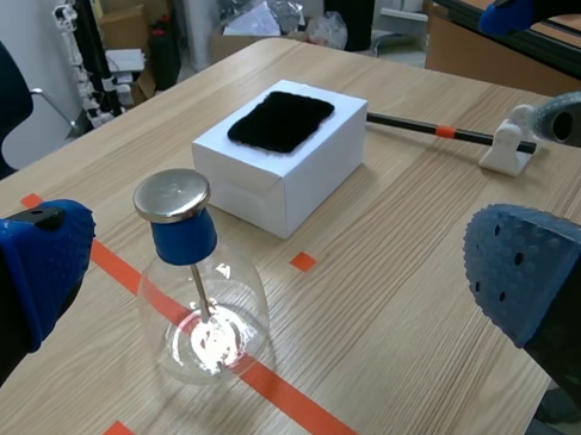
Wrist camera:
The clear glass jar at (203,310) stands 15.4 cm high.
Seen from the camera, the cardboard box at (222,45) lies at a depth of 221.5 cm.
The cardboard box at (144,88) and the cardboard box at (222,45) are 41.9 cm apart.
